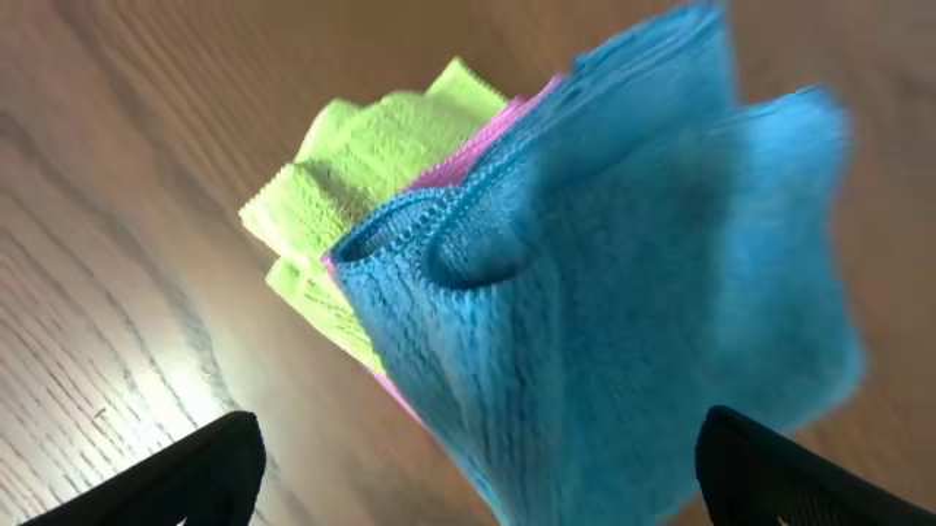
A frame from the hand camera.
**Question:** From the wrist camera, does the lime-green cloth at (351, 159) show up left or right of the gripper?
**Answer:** left

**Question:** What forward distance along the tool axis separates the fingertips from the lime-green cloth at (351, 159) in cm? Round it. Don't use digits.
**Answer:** thirteen centimetres

